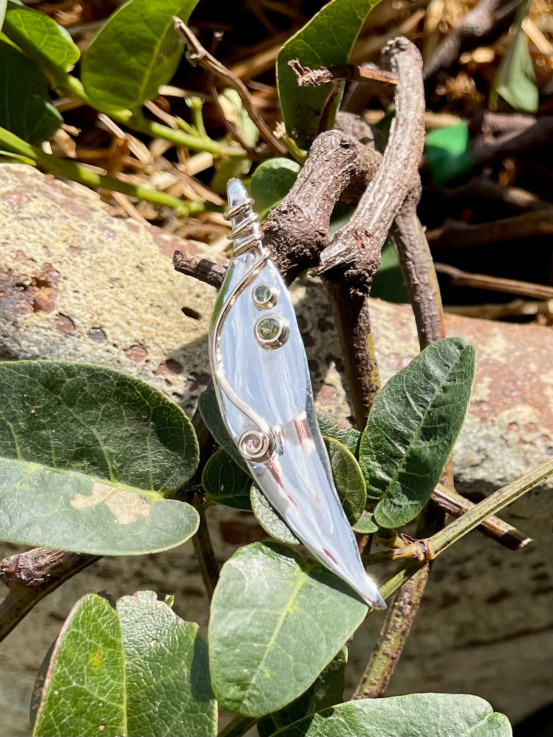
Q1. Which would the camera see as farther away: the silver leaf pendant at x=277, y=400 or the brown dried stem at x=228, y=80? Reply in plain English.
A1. Of the silver leaf pendant at x=277, y=400 and the brown dried stem at x=228, y=80, the one with the larger depth is the brown dried stem.

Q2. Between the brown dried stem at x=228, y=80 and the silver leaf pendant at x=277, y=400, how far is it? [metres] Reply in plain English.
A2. A string stretched from the silver leaf pendant at x=277, y=400 to the brown dried stem at x=228, y=80 would measure 0.074 m.

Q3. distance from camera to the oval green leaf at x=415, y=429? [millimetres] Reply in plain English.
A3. The z-distance from the camera to the oval green leaf at x=415, y=429 is 138 mm.

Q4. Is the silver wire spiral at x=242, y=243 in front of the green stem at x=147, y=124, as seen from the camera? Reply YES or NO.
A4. YES

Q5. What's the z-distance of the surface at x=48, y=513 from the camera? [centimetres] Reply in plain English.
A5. The estimated depth of the surface at x=48, y=513 from the camera is 12.7 cm.

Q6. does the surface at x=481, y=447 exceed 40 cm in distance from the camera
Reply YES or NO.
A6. NO

